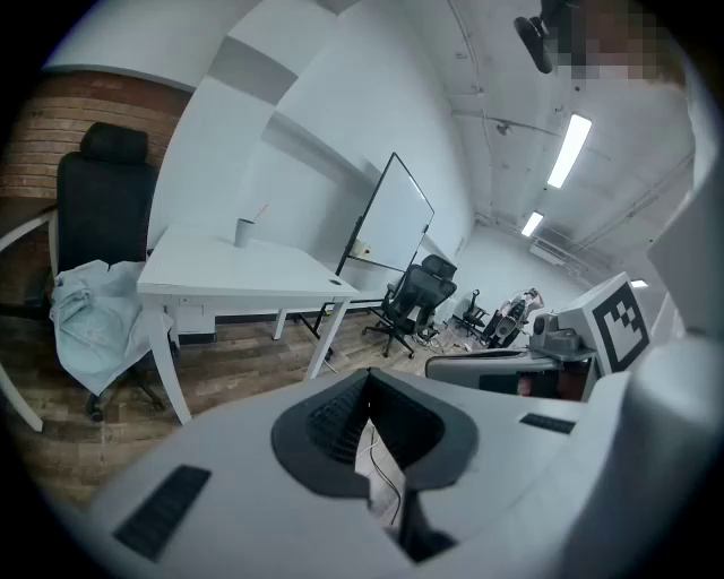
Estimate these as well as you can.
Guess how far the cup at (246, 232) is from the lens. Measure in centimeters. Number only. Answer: 63.0
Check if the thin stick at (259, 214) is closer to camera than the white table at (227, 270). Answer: No
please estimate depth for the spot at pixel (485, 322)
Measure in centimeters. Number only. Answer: 410.9
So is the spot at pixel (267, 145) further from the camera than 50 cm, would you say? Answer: Yes
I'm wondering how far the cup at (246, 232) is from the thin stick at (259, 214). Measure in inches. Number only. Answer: 17.5
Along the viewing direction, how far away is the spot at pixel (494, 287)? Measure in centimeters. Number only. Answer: 411.6
